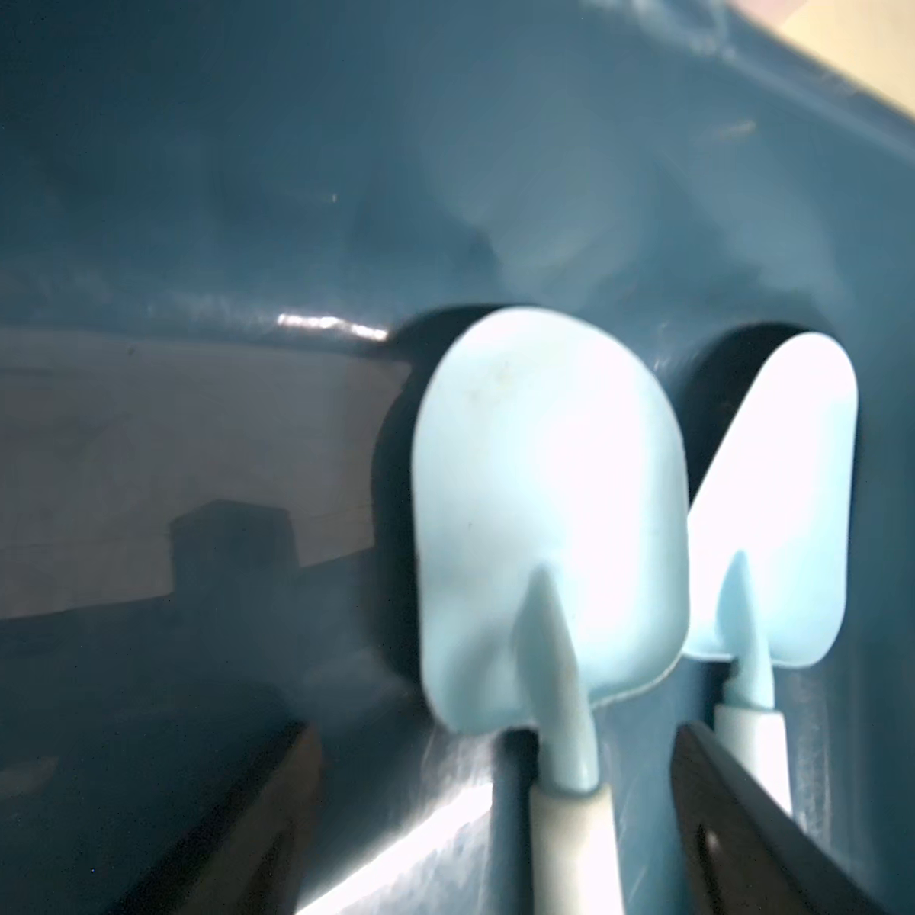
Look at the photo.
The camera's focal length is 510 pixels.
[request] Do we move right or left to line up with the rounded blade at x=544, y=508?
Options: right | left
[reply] right
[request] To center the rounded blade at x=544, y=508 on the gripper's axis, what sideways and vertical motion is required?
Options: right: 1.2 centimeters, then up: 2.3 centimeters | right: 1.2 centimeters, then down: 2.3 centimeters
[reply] right: 1.2 centimeters, then up: 2.3 centimeters
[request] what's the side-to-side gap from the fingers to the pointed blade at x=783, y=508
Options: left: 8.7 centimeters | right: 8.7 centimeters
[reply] right: 8.7 centimeters
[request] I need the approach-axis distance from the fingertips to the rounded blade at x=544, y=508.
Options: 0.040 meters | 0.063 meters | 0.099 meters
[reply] 0.040 meters
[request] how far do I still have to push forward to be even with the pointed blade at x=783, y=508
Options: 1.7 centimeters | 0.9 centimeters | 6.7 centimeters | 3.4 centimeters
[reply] 6.7 centimeters
